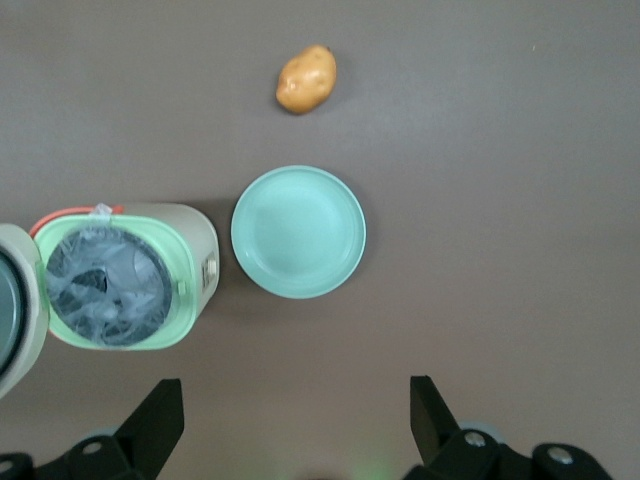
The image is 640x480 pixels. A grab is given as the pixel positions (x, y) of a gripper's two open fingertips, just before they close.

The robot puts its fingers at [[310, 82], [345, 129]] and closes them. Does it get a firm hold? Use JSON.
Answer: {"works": false, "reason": "finger_hits_object"}

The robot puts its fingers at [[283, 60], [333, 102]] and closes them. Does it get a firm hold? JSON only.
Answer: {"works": true}

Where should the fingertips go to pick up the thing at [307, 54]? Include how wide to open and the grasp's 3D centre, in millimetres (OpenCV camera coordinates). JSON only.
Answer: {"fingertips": [[289, 54], [325, 109]], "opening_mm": 86, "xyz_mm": [-23, -216, 523]}

